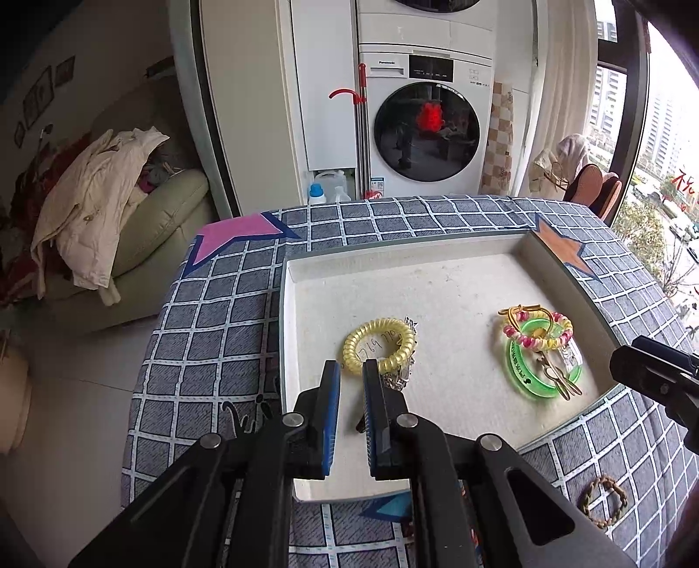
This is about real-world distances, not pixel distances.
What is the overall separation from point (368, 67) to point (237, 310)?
109.5 cm

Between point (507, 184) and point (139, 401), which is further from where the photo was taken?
point (507, 184)

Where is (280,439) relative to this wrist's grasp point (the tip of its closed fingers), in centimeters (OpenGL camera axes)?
(-2.0, -0.5, 6.4)

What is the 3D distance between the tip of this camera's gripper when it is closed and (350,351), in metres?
0.075

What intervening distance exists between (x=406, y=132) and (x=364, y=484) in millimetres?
1225

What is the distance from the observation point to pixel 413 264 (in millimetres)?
282

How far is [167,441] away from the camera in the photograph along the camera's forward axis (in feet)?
0.538

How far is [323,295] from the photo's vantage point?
261mm

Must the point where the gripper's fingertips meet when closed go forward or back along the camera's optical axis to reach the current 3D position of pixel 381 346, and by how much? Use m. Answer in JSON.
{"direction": "forward", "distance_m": 0.086}

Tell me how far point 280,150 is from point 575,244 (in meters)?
0.893

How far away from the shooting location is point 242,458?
63 mm

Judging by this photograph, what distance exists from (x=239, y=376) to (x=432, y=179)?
4.110ft

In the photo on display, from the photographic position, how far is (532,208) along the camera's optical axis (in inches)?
14.56

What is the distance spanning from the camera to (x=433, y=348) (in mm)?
213

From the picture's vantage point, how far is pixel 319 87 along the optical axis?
874 mm

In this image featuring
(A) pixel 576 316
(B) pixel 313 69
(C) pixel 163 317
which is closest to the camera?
(A) pixel 576 316

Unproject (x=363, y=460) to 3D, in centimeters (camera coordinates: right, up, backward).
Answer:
(0.8, -10.8, -15.7)

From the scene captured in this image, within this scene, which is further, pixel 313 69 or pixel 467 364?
pixel 313 69

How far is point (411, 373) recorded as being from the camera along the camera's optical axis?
0.650 feet

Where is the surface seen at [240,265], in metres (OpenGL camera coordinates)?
(-0.137, 0.040, -0.307)

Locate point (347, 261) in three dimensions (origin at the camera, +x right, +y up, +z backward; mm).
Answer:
(-5, 38, -266)

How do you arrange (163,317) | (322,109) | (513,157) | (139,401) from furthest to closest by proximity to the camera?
1. (513,157)
2. (322,109)
3. (163,317)
4. (139,401)

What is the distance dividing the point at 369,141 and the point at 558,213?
2.961 feet

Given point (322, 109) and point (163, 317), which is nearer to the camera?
point (163, 317)

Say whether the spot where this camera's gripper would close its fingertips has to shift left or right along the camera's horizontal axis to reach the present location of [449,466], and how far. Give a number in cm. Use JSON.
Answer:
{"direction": "right", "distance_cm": 2.5}

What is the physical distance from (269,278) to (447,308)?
0.187 m

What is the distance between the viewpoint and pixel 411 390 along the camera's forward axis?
18.9cm
